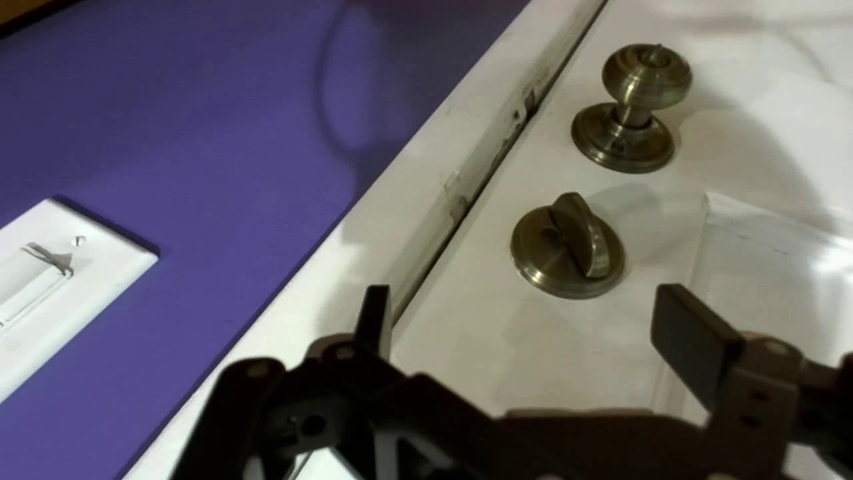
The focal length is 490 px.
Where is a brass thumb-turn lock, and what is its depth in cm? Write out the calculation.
Pixel: (570, 247)
Edges: (529, 212), (606, 292)
Size in the image = √((606 − 529)² + (292 − 212)²) = 111 px
True size ≈ 6.1 cm
Distance = focal length × true size ÷ size in the image = 490 × 6.1 ÷ 111 = 26.9 cm
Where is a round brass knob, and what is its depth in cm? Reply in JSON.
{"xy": [633, 107], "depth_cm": 29.7}
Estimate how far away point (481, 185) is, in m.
0.307
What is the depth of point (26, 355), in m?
0.223
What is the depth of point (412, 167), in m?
0.283
